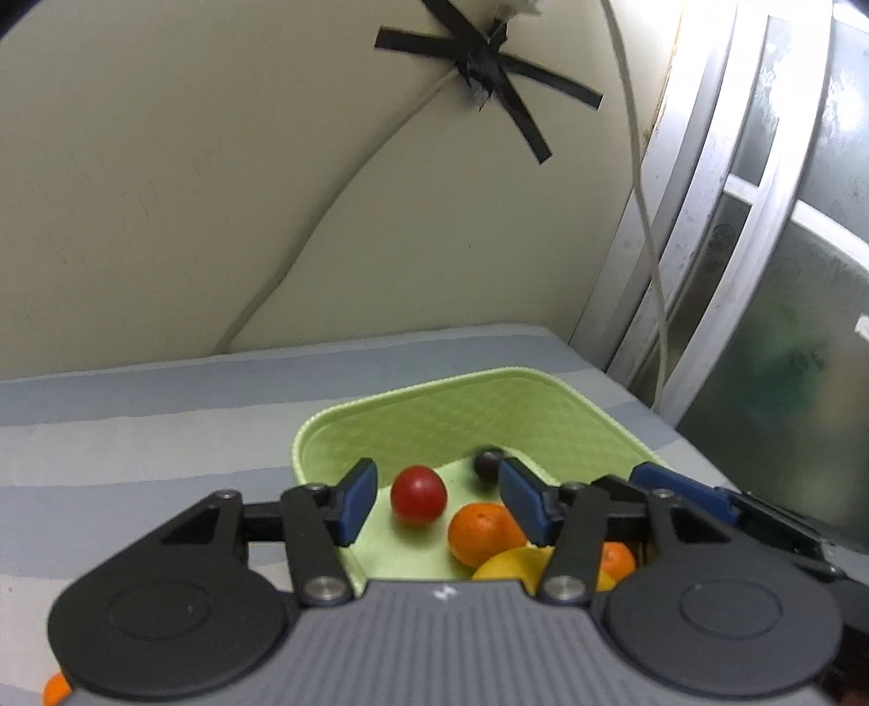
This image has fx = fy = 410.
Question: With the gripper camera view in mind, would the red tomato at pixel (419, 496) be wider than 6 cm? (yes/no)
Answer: No

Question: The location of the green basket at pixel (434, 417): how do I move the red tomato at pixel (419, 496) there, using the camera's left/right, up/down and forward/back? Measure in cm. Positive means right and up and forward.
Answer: [0.7, 3.5, 3.2]

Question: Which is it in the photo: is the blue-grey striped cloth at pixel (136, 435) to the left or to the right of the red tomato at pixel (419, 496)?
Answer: left

